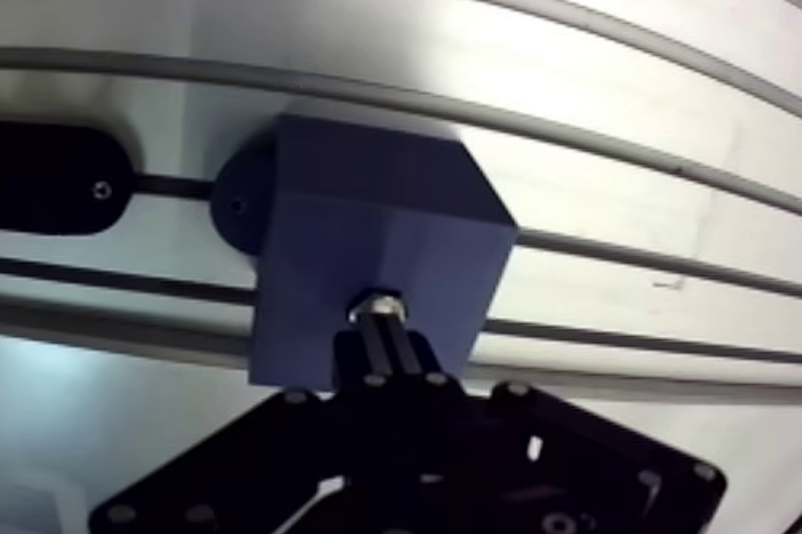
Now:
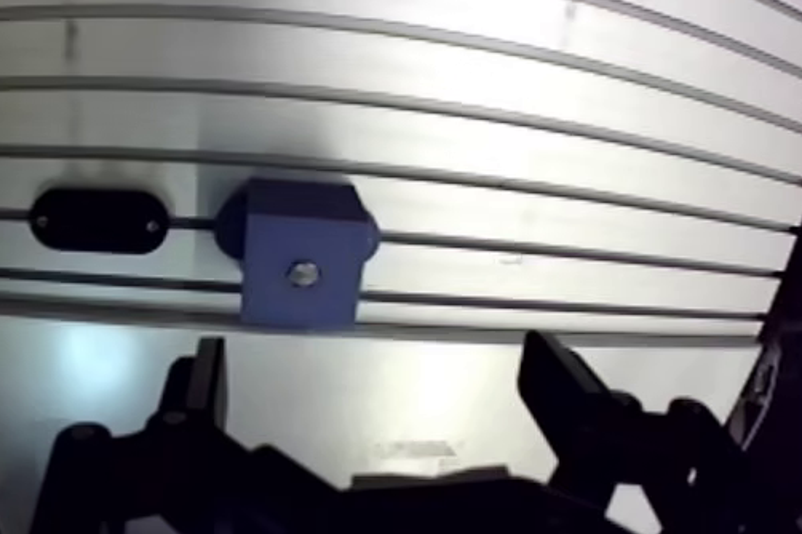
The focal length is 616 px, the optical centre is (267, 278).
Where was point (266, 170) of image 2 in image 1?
[309, 102]
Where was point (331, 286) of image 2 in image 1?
[424, 336]
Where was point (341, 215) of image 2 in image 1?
[460, 204]
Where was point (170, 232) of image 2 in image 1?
[134, 200]
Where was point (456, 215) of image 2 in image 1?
[610, 209]
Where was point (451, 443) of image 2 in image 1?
hidden
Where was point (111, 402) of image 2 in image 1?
[43, 443]
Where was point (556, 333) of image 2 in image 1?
[692, 384]
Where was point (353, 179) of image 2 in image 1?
[463, 133]
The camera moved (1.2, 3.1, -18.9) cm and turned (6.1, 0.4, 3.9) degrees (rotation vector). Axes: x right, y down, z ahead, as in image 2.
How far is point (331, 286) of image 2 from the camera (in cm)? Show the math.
In image 1: (424, 336)
Lens distortion: small
With the camera's turn undone = (424, 336) rotated by (-6.1, -0.4, -3.9) degrees = (428, 392)
Disparity in y = 392 − 286 = 106 px
Pixels from centre = 392 − 278 = 114 px
Depth = (focal length × move down − pixels from centre × move ahead) ÷ disparity = (616 × 3.1 − 114 × (-18.9)) ÷ 106 = (1909.6 − (-2154.6)) ÷ 106 = 4064.2 ÷ 106 = 38.3 cm
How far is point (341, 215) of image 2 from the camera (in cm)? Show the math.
In image 1: (460, 204)
Lens distortion: small
With the camera's turn undone = (460, 204) rotated by (-6.1, -0.4, -3.9) degrees = (451, 257)
Disparity in x = 451 − 341 = 110 px
Pixels from centre = 451 − 267 = 184 px
Depth = (focal length × move right − pixels from centre × move ahead) ÷ disparity = (616 × 1.2 − 184 × (-18.9)) ÷ 110 = (739.2 − (-3477.6)) ÷ 110 = 4216.8 ÷ 110 = 38.3 cm
